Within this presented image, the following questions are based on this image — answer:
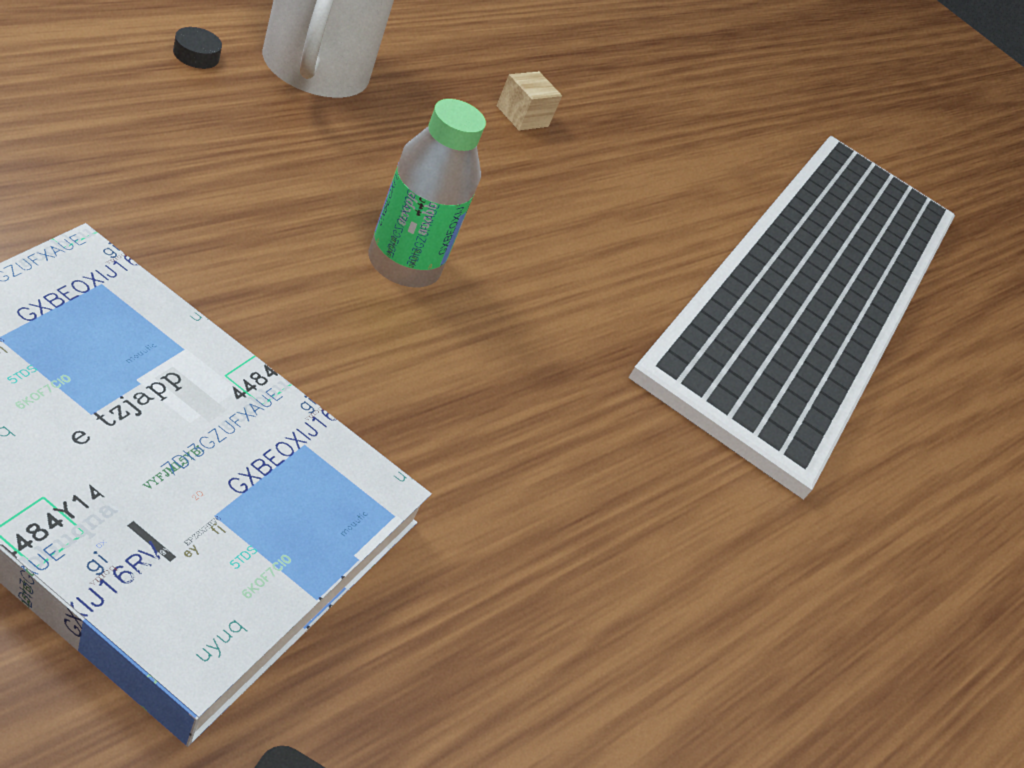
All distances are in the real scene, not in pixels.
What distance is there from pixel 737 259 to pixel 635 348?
5.48 inches

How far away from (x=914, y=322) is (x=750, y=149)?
212 mm

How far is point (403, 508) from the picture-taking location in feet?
1.775

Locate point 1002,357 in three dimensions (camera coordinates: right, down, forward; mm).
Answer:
(386, -21, 880)

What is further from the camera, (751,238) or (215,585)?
(751,238)

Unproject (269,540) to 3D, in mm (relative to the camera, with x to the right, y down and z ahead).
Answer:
(-109, 70, 502)

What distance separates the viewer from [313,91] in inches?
31.19

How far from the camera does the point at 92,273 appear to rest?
0.573m

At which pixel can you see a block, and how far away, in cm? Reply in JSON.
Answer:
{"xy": [528, 100], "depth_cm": 83.8}

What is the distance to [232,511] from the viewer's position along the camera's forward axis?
506 millimetres

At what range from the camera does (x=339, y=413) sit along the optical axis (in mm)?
602

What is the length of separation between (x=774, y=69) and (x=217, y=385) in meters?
0.743

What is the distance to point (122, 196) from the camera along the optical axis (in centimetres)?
65.6

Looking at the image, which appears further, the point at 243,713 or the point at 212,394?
the point at 212,394

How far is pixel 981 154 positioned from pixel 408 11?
0.603 metres

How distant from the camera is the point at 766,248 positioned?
2.737ft

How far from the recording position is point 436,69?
0.875 m

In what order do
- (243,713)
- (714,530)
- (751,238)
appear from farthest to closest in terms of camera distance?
(751,238) → (714,530) → (243,713)

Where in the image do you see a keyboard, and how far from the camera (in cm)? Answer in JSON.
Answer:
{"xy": [799, 315], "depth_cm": 79.5}
